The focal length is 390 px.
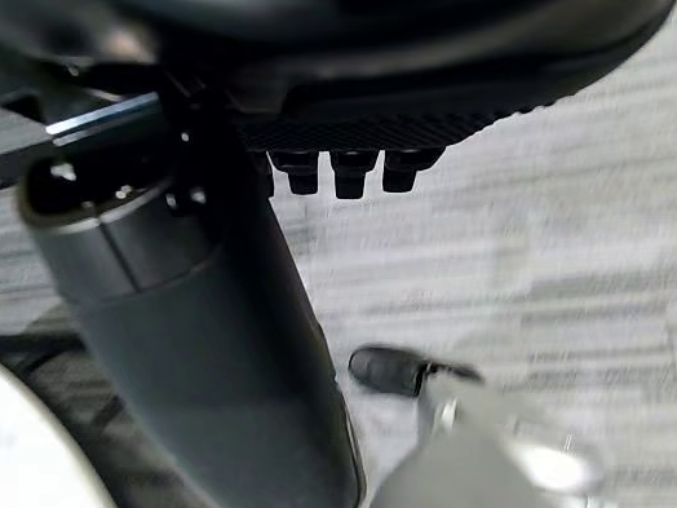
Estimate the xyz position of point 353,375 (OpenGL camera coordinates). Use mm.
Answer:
(23, -194, -613)

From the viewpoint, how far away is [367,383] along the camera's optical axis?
1.960ft

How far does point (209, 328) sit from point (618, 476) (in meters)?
0.68

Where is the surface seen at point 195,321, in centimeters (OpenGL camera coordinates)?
(-2.3, -1.1, -6.3)

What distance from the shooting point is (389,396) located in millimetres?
597

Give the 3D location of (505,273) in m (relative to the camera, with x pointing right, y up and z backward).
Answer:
(0.254, -0.030, -0.602)

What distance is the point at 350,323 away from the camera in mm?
631

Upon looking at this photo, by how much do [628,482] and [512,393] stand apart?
0.18 metres

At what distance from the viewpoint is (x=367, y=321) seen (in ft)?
2.06

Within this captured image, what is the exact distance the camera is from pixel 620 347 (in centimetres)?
55.6

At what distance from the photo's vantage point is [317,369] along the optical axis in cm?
8.4

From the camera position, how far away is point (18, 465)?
0.999 feet

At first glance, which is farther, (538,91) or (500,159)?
(500,159)

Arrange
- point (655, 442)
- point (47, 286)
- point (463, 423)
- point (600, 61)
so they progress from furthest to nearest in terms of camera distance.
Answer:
1. point (47, 286)
2. point (655, 442)
3. point (463, 423)
4. point (600, 61)

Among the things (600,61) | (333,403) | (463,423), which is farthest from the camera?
(463,423)

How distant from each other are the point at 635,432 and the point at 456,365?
245 millimetres

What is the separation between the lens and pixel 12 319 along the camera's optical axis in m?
0.79

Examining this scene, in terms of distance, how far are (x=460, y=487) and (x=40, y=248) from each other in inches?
6.49

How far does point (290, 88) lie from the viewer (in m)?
0.06

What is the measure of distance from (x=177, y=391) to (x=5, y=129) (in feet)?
3.80

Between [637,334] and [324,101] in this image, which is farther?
[637,334]

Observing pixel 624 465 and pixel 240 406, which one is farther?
pixel 624 465

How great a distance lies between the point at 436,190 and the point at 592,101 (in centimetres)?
27.0
